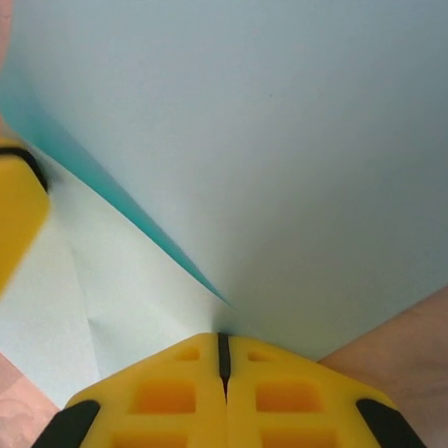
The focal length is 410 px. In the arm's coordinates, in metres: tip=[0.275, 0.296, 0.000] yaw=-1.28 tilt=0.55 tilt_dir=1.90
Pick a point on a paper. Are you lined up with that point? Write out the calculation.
Paper: pixel (330, 124)
Spot straight below the gripper: (227, 355)
Gap right in the picture ≈ 0.020 m
Gap up in the picture ≈ 0.059 m
Picture right, in the arm's axes = (cos(yaw), sin(yaw)) = (cos(-1.28), sin(-1.28)) = (0.287, -0.958)
Picture up, in the arm's axes = (-sin(yaw), cos(yaw)) = (0.958, 0.287)
Move = gap right · picture right + gap up · picture up = 0.020 · (0.287, -0.958) + 0.059 · (0.958, 0.287) = (0.062, -0.002) m
Target = tip + move = (0.275, 0.296) + (0.062, -0.002) = (0.337, 0.294) m
Distance to move = √(0.062² + (-0.002)²) = 0.062 m
Lined up (within 0.02 m)? 0.062 ≥ 0.02, so no
